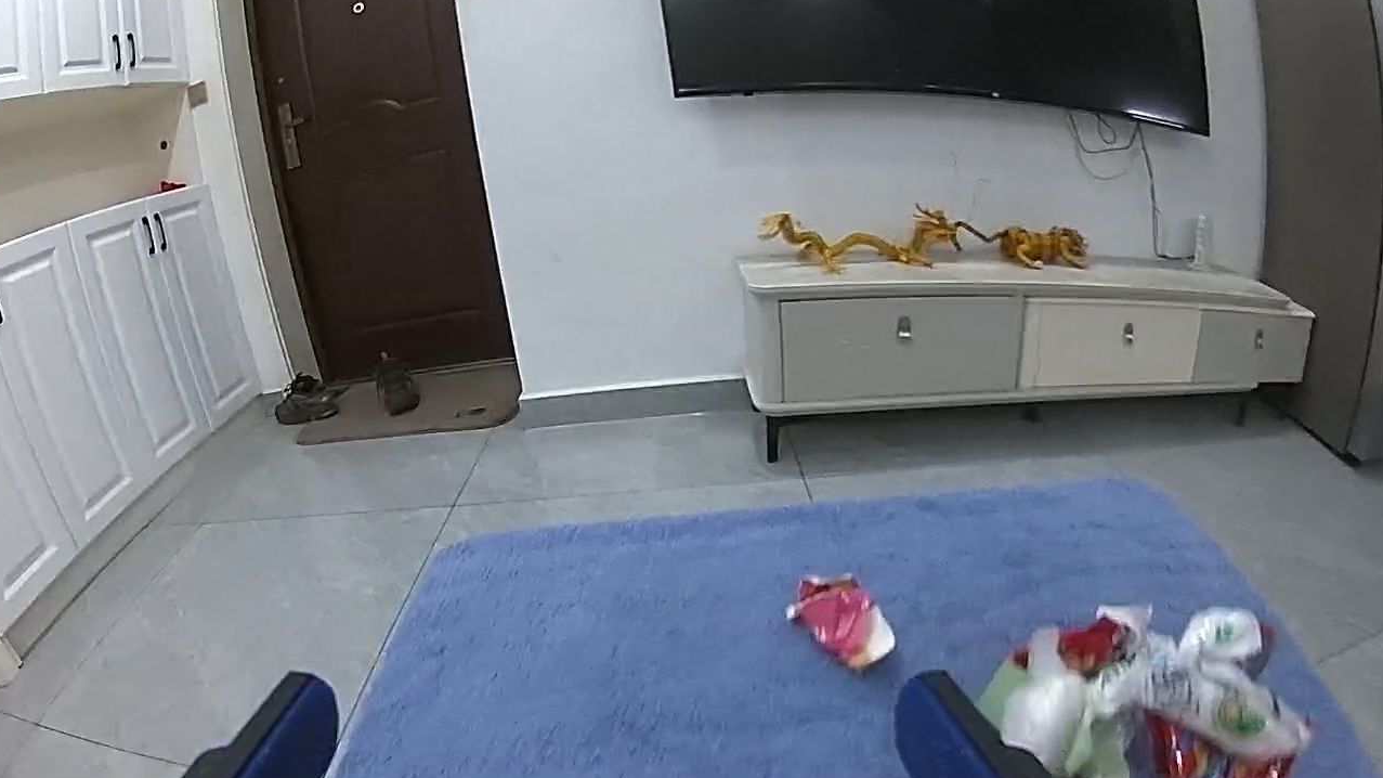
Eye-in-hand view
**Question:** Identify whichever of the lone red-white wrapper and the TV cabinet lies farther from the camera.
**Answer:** the TV cabinet

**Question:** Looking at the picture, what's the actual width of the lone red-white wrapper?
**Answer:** 3.9 cm

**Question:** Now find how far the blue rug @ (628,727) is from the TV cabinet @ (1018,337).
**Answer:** 140.6 cm

